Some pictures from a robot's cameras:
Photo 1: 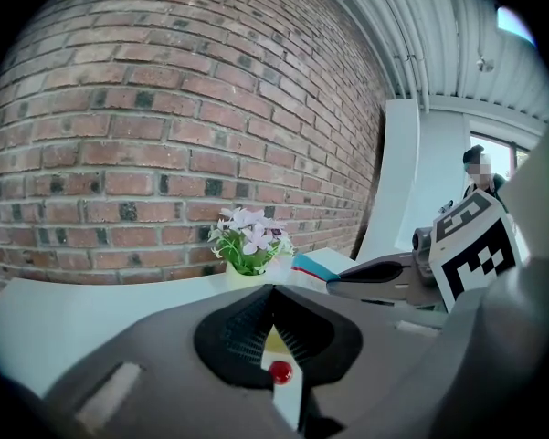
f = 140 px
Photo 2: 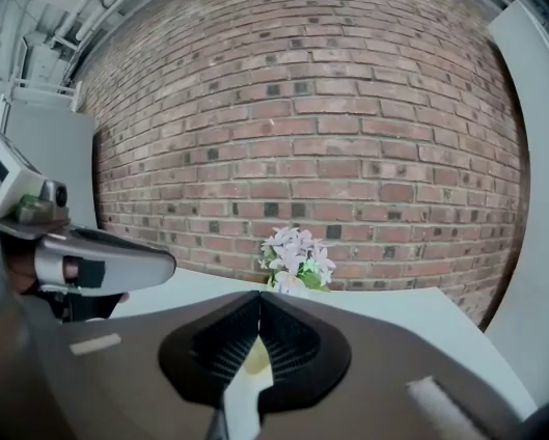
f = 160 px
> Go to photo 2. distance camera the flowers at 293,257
About 12.7in.
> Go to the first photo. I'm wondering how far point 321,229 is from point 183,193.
About 22.8in.
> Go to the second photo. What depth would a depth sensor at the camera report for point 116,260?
About 2.7in.
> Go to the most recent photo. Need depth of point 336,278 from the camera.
About 17.6in.
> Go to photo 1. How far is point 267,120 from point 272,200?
About 9.1in.
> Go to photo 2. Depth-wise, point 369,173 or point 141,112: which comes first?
Point 369,173.
